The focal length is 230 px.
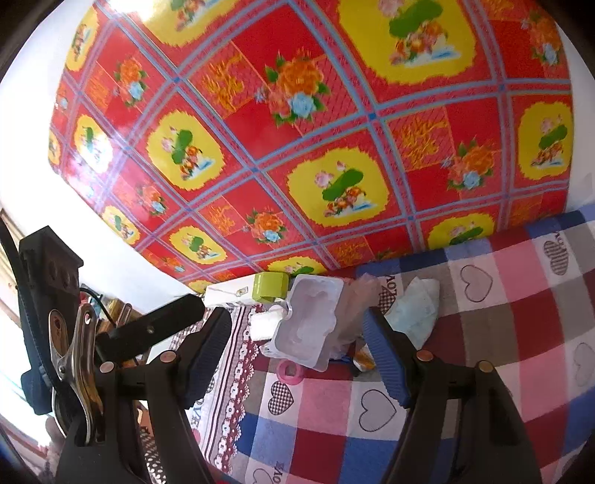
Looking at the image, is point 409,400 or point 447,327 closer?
point 409,400

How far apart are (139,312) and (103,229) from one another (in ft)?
3.446

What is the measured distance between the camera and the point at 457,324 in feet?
0.743

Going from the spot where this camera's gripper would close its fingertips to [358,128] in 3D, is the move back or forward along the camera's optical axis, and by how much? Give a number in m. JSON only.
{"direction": "forward", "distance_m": 0.072}

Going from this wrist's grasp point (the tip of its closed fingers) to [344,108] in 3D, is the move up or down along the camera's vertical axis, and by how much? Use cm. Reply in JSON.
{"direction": "up", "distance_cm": 17.3}

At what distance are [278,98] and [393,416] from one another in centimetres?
37.3

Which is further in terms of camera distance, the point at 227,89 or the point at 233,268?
the point at 233,268

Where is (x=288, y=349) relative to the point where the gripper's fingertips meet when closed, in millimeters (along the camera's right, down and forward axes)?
(-13, 88, 142)

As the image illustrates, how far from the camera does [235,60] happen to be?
15.7 cm

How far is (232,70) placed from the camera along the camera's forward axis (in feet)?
0.545

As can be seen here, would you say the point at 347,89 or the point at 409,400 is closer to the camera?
the point at 409,400

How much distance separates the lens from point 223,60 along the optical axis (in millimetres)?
156

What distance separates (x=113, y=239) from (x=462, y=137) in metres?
0.800

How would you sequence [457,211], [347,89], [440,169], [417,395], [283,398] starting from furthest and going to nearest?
[283,398], [457,211], [440,169], [347,89], [417,395]

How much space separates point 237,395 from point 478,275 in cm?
43.3

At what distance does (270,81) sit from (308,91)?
0.037 metres

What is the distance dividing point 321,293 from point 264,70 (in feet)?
0.898

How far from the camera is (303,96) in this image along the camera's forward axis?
184 millimetres

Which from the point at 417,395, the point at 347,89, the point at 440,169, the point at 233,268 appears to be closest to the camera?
the point at 417,395

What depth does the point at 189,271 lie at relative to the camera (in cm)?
52.0

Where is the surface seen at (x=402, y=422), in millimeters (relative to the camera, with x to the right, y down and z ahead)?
(123, 202, 193)

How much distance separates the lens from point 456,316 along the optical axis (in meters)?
0.233

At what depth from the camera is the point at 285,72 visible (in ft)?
0.543

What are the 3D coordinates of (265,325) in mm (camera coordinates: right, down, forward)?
(-57, 132, 387)

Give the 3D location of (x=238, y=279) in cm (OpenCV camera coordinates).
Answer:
(-12.5, 6.1, 46.8)

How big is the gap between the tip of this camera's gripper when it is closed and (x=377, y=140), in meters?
0.188

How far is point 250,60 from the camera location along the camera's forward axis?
15.7cm
